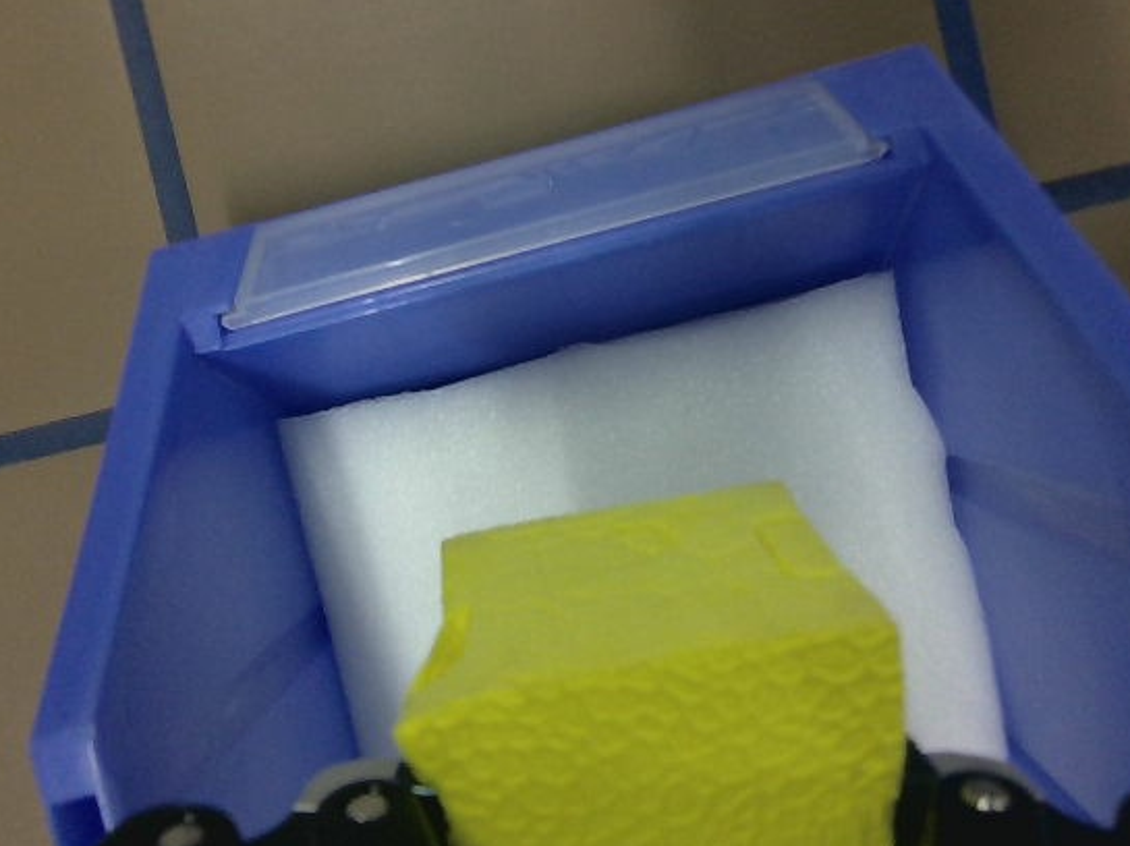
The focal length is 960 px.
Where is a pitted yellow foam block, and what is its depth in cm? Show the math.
Pixel: (654, 679)
Endpoints: (424, 670), (898, 670)
Size in the image = 898 − 424 = 474 px
Actual size ≈ 6.1 cm
Distance = focal length × actual size ÷ size in the image = 960 × 6.1 ÷ 474 = 12.4 cm
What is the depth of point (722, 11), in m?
0.313
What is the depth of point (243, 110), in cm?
31.8
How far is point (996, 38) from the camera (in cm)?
30.7
